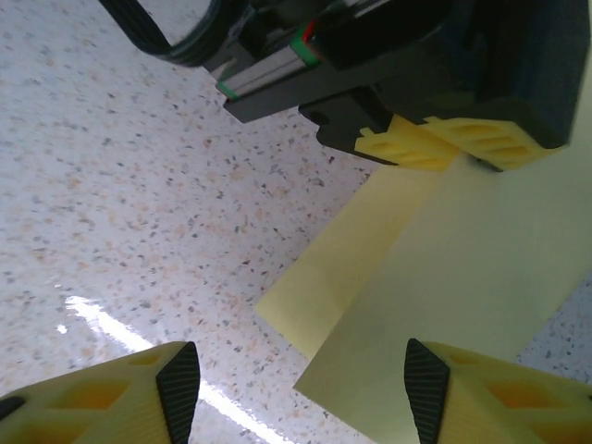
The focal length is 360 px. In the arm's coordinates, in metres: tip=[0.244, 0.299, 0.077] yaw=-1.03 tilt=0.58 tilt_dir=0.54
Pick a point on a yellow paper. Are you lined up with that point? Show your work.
Yellow paper: pixel (305, 304)
Going straight down, the gripper lands at: (302, 322)
Offset right in the picture ≈ 0.001 m
Offset up in the picture ≈ 0.008 m
Picture right, in the arm's axes = (cos(yaw), sin(yaw)) = (cos(-1.03), sin(-1.03)) = (0.515, -0.857)
Picture up, in the arm's axes = (-sin(yaw), cos(yaw)) = (0.857, 0.515)
Move = offset right × picture right + offset up × picture up = 0.001 × (0.515, -0.857) + 0.008 × (0.857, 0.515) = (0.007, 0.003) m
New position = tip + move = (0.244, 0.299) + (0.007, 0.003) = (0.251, 0.302) m
Distance to move = √(0.007² + 0.003²) = 0.008 m
Lined up (within 0.02 m)? 0.008 < 0.02, so yes
